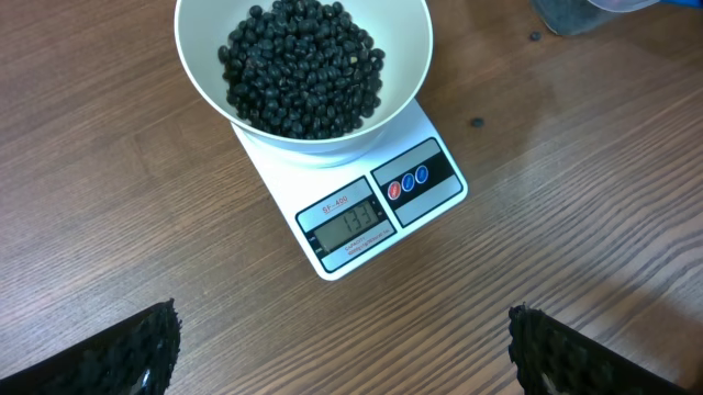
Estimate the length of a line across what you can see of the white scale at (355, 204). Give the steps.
Real size ≈ 15.0 cm
Opposite edges: (278, 206), (427, 118)
Apparent size = √((427 − 278)² + (206 − 118)²) = 173 px
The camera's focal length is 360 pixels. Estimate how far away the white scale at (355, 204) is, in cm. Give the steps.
Depth = focal length × real size / apparent size = 360 × 15.0 / 173 = 31.2 cm
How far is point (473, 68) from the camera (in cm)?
36.2
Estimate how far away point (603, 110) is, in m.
0.372
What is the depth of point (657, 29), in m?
0.405
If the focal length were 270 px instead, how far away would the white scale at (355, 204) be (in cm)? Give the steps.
Depth = focal length × real size / apparent size = 270 × 15.0 / 173 = 23.4 cm
